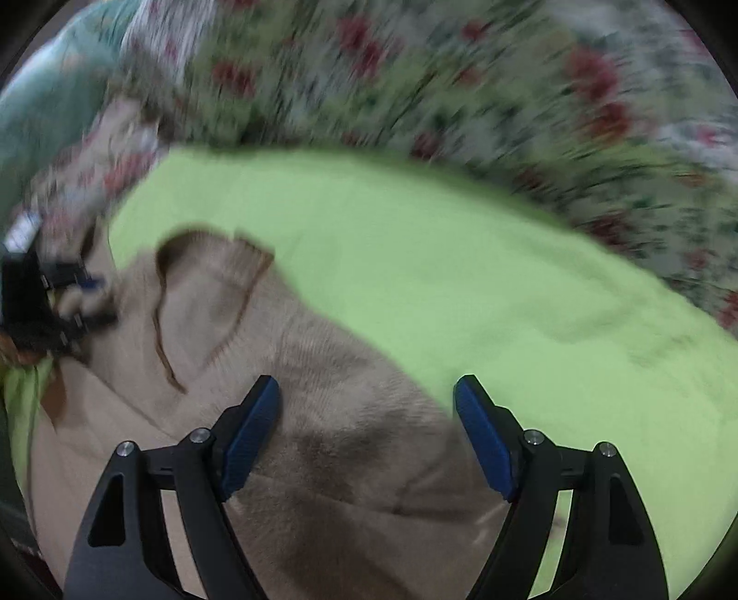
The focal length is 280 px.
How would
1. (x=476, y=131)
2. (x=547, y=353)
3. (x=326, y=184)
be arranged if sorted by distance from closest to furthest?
(x=547, y=353), (x=476, y=131), (x=326, y=184)

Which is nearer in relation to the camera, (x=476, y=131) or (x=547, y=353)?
(x=547, y=353)

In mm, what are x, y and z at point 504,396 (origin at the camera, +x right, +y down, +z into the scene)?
(64, 44, 115)

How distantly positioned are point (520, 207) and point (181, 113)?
456 mm

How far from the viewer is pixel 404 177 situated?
0.590 feet

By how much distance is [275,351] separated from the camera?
5.21 inches

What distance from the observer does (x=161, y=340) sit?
0.546 ft

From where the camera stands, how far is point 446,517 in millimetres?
95

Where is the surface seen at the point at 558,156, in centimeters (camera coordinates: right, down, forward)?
(11.1, -8.5, 12.0)

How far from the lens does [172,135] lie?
34.4 centimetres

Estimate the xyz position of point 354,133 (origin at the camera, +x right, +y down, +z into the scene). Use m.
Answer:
(-0.010, -0.133, 0.194)

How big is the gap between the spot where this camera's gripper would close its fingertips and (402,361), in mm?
18

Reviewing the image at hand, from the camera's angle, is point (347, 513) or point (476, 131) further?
point (476, 131)

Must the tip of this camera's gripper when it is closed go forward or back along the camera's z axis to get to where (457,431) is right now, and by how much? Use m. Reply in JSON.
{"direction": "back", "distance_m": 0.020}

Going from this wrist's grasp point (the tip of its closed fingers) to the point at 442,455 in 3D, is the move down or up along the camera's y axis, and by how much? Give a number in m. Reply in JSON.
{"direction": "down", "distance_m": 0.030}

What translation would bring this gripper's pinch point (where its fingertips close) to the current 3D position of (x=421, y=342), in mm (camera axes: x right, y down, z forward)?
(25, -17, 4)

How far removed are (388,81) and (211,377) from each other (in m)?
0.212

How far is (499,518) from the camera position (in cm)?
8.9

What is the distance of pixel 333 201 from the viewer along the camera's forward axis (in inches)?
7.26

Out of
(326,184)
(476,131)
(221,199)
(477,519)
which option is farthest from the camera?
(221,199)

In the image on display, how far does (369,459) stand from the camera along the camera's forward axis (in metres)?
0.111

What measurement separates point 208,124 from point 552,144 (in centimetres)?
36.0

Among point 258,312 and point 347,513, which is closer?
point 347,513

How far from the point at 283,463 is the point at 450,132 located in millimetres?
213

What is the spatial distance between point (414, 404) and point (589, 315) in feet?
0.346

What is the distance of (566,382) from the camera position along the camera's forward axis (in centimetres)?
10.9

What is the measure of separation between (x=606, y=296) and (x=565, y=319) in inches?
1.37
